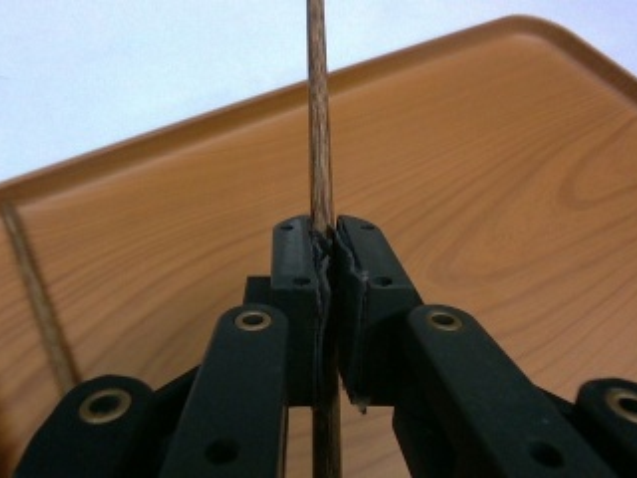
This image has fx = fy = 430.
Depth to the spot at pixel x=361, y=130, please. (Unit: centimeters) Number only.
Answer: 22.9
What distance separates the spot at pixel x=172, y=333 from the camera, in centimeters? Number only.
Answer: 15.4
please estimate depth for the spot at pixel x=110, y=407
(Unit: centimeters) Number only.
Answer: 5.8
